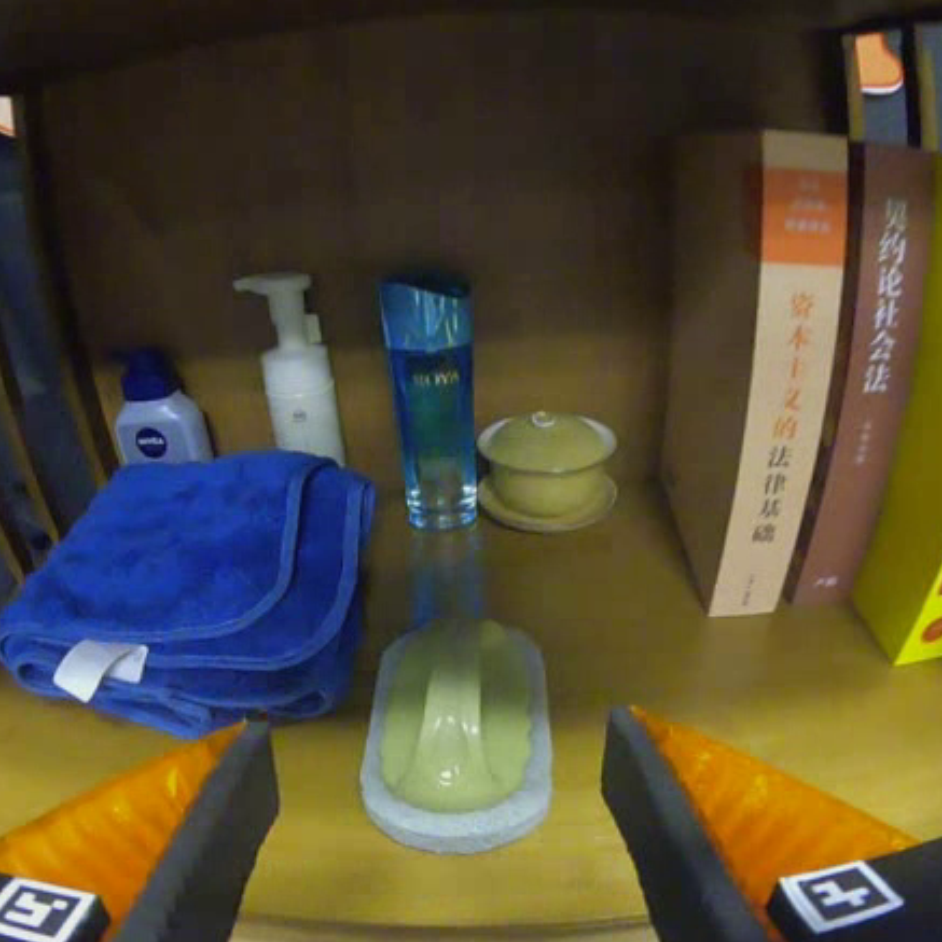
Q1. Vertical direction only, in the image: which way is the blue towel near (208, 555) from the white pump bottle near (294, 367), up or down?
A1. Down.

Q2. right or left: where does the little ceramic cup near (544, 447) have to go to get to the blue cap near (151, 378)?
A2. Left.

Q3. Estimate the width of the little ceramic cup near (544, 447): is it below 100 millimeters? Answer yes or no.
A3. Yes.

Q4. From the viewpoint of the camera, is the blue cap near (151, 378) to the right or left of the white pump bottle near (294, 367)?
A4. Left.

Q5. If the blue towel near (208, 555) were slid to the blue cap near (151, 378), which way would it move in the image, down or up?
A5. Up.

Q6. For the little ceramic cup near (544, 447), the stationary target, which direction must the blue towel near (208, 555) be moved horizontally in the image?
A6. Right.

